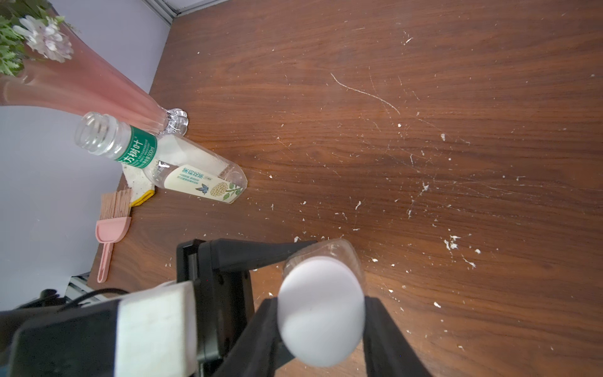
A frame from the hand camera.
If you rotated this photo by 180 degrees, would the small round white plastic cap at (x=321, y=296) be the lower of the two, compared with the labelled bottle at (x=183, y=168)? Answer: no
If this photo were printed on clear film and viewed from the front, would the labelled bottle at (x=183, y=168) be on the left or right of the small round white plastic cap at (x=321, y=296)? Answer: left
Does the right side of the frame lie nearer to the labelled bottle at (x=183, y=168) than the left side does? Answer: no
In a nearest-first ordering of the small round white plastic cap at (x=321, y=296) and the labelled bottle at (x=183, y=168) by distance from the camera, would placing the labelled bottle at (x=183, y=168) second be correct or wrong? Answer: correct
